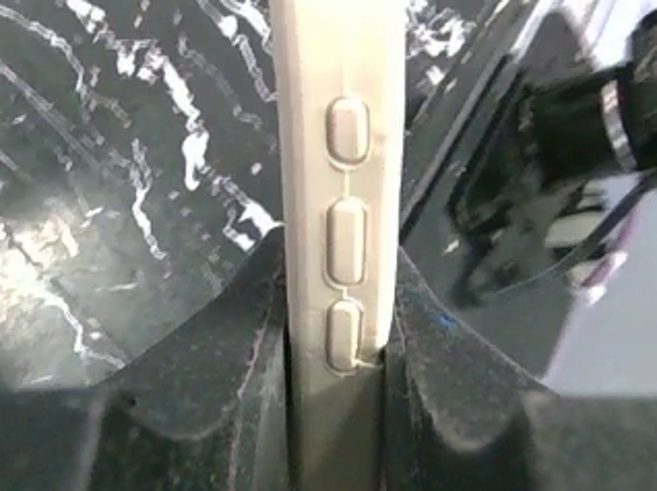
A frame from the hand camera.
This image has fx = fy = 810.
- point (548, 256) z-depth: 18.3 in
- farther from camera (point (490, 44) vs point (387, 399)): point (490, 44)
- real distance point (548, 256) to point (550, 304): 1.1 in
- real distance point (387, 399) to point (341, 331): 0.4 in
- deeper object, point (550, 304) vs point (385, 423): point (550, 304)
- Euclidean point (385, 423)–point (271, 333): 0.7 in
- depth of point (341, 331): 3.5 in
